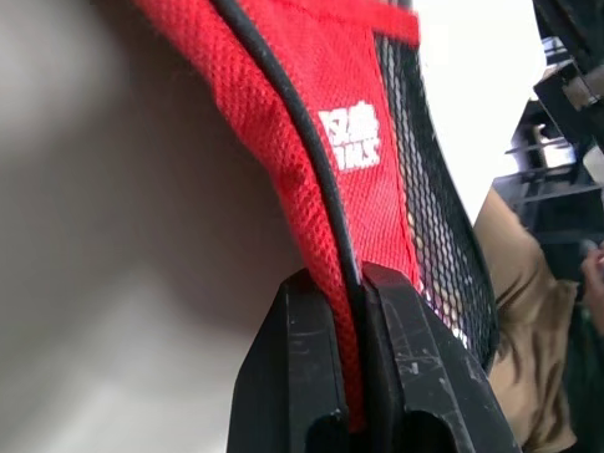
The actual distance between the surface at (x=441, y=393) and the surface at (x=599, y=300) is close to 103.4 cm.
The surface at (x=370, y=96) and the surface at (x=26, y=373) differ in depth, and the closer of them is the surface at (x=26, y=373).
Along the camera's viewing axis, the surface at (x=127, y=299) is 12.3 cm out.
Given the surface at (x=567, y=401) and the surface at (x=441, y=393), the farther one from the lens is the surface at (x=567, y=401).
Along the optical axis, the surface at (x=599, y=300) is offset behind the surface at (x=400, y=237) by 78.4 cm.
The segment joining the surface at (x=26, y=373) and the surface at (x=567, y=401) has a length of 105.3 cm.
